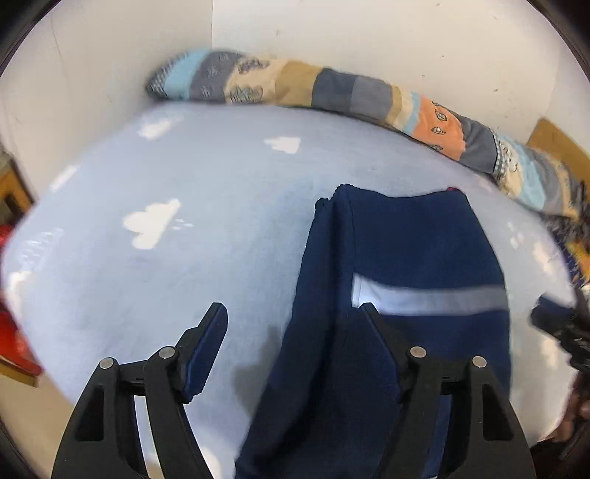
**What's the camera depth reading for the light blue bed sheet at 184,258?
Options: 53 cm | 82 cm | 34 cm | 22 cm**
22 cm

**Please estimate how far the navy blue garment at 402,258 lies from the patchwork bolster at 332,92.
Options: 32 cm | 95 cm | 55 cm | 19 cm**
55 cm

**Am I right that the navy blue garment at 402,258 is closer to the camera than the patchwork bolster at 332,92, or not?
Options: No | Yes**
Yes

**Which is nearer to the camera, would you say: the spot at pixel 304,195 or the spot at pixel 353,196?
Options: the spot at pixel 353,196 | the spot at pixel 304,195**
the spot at pixel 353,196

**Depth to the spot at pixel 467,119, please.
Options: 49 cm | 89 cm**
49 cm

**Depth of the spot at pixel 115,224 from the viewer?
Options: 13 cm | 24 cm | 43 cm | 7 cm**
24 cm

